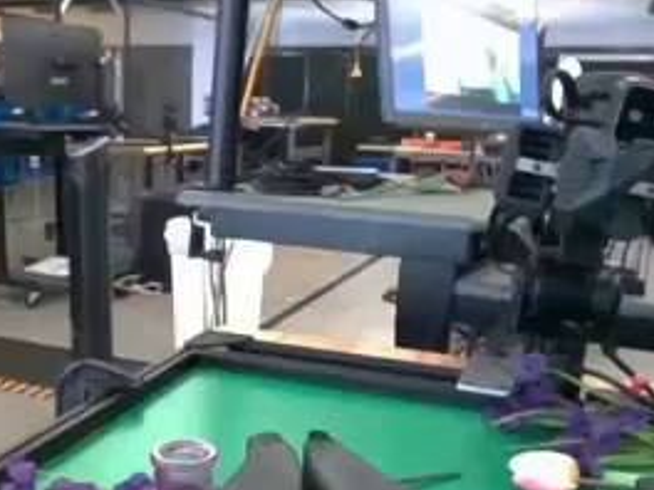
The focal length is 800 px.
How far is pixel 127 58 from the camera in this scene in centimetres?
548.3

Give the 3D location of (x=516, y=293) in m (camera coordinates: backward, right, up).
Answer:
(-0.816, 0.183, -0.049)

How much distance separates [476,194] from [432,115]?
0.603 feet

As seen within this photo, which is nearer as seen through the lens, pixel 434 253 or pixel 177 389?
pixel 177 389

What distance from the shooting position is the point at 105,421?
68.3cm

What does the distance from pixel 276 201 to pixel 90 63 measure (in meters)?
3.39

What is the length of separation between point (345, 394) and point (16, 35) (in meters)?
3.70

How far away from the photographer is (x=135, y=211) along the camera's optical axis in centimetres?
461.9

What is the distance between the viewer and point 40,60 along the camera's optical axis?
13.229 ft

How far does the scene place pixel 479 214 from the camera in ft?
3.66

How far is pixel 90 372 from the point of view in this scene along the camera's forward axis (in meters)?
0.73

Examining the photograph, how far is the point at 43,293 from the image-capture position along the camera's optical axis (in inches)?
171.44

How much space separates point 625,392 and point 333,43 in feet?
15.26

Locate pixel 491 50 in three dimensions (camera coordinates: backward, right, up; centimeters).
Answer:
(-139.3, 26.2, 31.4)

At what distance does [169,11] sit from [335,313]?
306.7cm

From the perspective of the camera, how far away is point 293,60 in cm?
518.5

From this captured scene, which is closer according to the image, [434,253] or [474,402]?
[474,402]

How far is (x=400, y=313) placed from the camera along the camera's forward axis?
3.706 feet

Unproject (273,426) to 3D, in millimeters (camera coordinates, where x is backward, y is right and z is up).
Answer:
(-709, -49, -163)

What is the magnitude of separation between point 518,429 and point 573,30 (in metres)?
5.70
